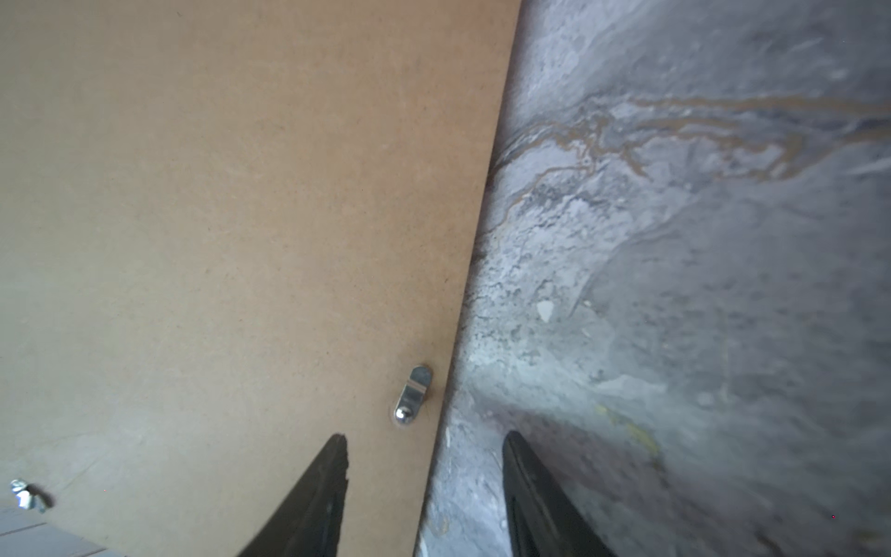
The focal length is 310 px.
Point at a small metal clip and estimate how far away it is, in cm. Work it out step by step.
Location: (406, 411)
Edges: (401, 424), (425, 365)
Size in pixels = √((425 − 401)² + (424 − 365)²) = 64 px
Actual size ≈ 2.2 cm
Depth = focal length × actual size / size in pixels = 310 × 2.2 / 64 = 10.7 cm
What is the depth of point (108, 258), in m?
0.136
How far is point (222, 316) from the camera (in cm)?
12.9
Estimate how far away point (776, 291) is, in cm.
5.9
